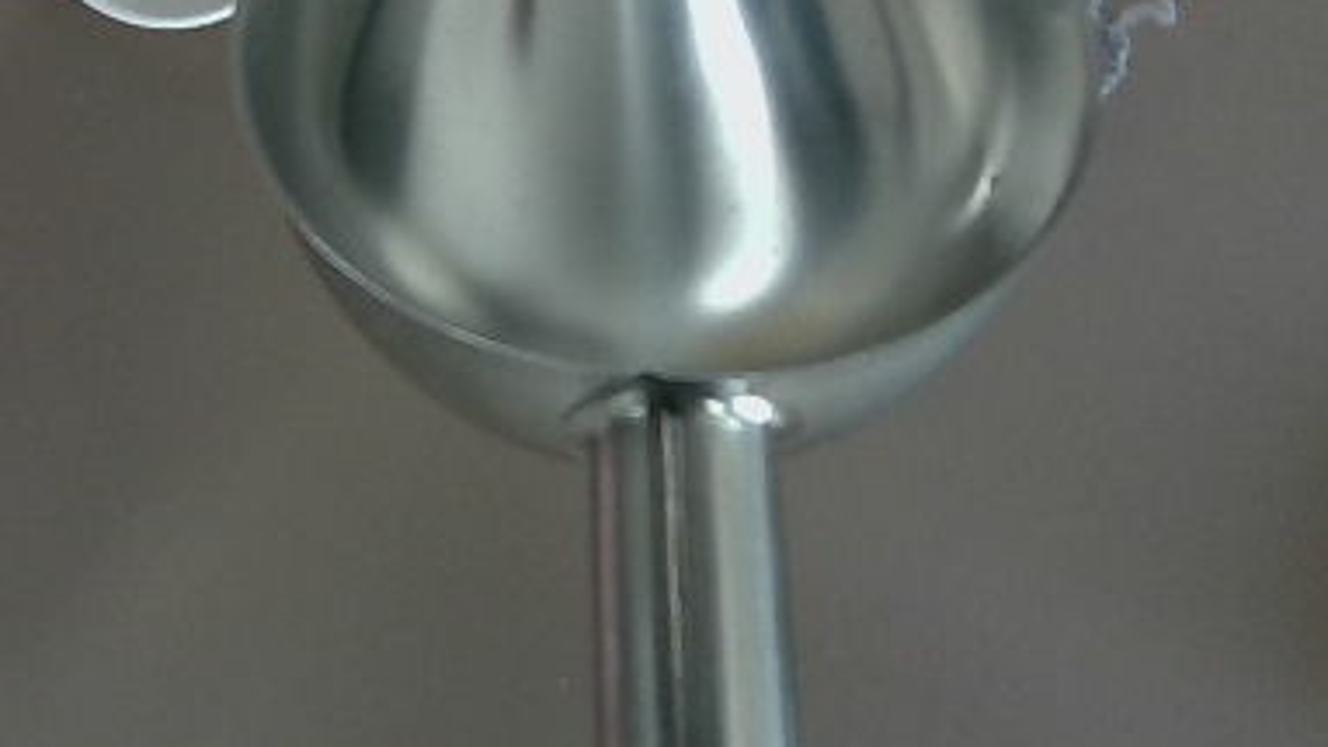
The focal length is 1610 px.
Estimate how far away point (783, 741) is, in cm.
10.9
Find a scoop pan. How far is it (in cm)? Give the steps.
Pixel: (662, 8)
Edge pixels: (252, 130), (949, 348)
Size in pixels = sqrt((949 - 252)**2 + (348 - 130)**2) = 730 px
Actual size ~ 6.4 cm
Depth = focal length * actual size / size in pixels = 1610 * 6.4 / 730 = 14.1 cm
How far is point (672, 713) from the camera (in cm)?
10.8
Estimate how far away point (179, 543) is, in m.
0.385
